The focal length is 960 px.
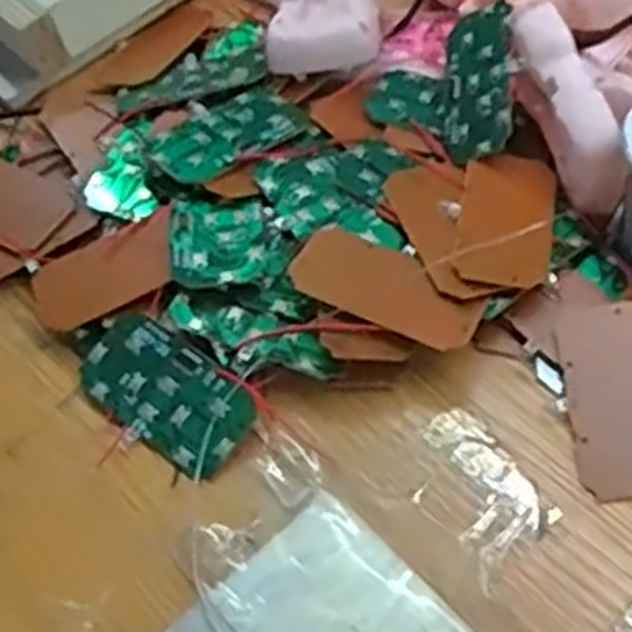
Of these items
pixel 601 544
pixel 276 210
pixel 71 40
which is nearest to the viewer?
pixel 601 544

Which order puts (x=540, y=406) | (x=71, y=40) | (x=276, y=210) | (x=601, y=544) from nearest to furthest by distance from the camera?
(x=601, y=544), (x=540, y=406), (x=276, y=210), (x=71, y=40)

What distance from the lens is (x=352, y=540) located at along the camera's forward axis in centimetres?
32.9

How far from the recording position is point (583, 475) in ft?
1.101

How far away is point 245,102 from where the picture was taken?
0.443 m

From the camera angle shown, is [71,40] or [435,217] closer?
[435,217]

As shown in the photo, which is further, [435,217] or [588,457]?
[435,217]

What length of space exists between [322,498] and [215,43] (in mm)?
261

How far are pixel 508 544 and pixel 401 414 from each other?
0.064 m

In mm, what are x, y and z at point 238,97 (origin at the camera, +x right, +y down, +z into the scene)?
(-36, -102, 446)

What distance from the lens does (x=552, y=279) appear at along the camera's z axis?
373 mm

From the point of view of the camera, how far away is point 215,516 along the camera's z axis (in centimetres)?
34.7

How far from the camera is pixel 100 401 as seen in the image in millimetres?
380

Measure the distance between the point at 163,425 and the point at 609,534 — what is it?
16.7 cm

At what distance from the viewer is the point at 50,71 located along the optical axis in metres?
0.495

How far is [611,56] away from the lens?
16.25 inches

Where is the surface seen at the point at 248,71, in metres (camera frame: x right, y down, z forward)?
(-0.032, -0.118, 0.461)

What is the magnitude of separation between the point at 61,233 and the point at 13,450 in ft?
0.321

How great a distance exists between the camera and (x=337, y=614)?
12.42 inches

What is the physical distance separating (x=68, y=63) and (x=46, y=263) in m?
0.136

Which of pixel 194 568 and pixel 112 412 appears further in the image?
pixel 112 412

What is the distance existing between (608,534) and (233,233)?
18.6cm

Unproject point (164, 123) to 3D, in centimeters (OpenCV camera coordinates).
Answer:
(-6.8, -8.7, 43.7)
